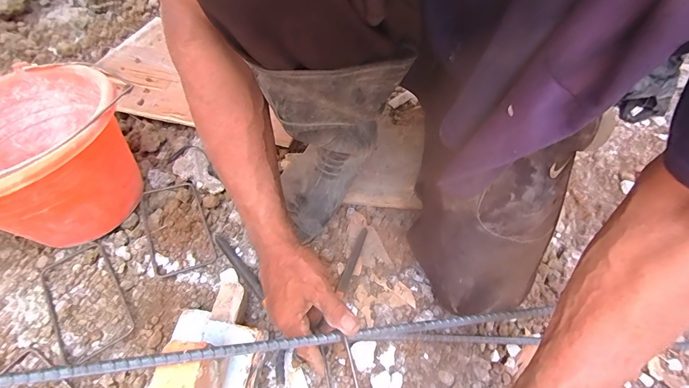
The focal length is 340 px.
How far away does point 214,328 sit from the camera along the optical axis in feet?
1.354

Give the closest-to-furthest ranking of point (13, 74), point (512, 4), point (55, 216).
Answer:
1. point (512, 4)
2. point (55, 216)
3. point (13, 74)

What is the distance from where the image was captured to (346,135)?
453mm

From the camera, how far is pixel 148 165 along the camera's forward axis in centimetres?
54.8

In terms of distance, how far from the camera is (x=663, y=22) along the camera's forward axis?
5.88 inches

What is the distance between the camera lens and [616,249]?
283 mm

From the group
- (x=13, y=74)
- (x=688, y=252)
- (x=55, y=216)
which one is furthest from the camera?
(x=13, y=74)

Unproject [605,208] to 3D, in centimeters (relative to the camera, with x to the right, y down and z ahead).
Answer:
(50.2, 2.7, 65.9)

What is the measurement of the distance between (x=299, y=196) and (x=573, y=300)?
36.2cm

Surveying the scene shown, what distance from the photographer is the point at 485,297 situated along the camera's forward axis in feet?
1.434

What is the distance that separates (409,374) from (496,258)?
0.197 m

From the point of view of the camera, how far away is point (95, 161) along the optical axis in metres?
0.411

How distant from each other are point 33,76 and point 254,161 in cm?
37.0

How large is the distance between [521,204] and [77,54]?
0.916 metres

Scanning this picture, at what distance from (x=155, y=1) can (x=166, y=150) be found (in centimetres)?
49.8

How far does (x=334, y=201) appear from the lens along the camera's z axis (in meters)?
0.527

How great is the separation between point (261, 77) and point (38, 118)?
422 millimetres

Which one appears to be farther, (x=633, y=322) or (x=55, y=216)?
(x=55, y=216)

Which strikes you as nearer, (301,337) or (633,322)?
(633,322)

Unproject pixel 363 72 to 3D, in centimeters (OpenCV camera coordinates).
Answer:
(1.6, -10.5, 29.6)

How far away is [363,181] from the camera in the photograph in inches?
23.46

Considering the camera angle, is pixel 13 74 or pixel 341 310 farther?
pixel 13 74

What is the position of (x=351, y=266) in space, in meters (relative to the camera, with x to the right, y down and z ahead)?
(0.011, 0.110, 0.517)
